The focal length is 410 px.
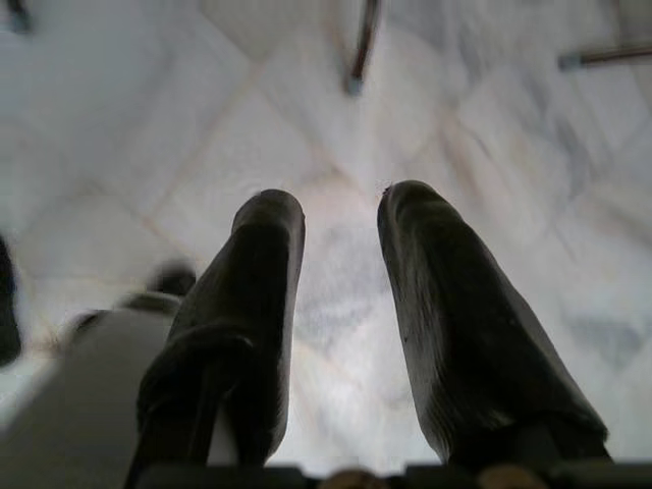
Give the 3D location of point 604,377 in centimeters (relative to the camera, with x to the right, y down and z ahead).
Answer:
(56.5, 28.0, 81.2)

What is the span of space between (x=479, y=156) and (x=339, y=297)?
34.4cm

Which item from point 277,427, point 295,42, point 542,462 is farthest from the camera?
point 295,42

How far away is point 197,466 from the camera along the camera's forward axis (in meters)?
0.057

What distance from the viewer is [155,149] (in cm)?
59.8

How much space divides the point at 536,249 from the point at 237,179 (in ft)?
1.820

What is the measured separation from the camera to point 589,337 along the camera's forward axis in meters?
0.803

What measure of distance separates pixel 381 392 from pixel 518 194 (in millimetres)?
426

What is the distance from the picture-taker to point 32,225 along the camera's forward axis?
570mm

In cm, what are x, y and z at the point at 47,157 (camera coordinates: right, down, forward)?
(-38.7, -11.3, 57.1)

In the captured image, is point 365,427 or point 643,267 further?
point 643,267

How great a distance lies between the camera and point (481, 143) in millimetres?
706

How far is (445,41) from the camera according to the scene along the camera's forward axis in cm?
68.7

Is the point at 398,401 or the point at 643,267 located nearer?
the point at 398,401

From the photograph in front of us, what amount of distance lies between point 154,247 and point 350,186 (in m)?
0.313

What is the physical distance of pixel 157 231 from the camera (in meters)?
0.601

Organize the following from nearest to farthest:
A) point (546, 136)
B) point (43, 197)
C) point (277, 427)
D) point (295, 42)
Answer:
point (277, 427)
point (43, 197)
point (295, 42)
point (546, 136)

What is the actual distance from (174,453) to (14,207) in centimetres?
65.1

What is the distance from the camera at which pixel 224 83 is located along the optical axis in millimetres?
616

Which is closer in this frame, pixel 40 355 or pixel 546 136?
pixel 40 355

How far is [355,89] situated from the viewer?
0.641 metres

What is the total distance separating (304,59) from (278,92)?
6.7 cm

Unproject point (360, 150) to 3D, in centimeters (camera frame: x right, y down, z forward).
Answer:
(5.9, -14.2, 65.8)
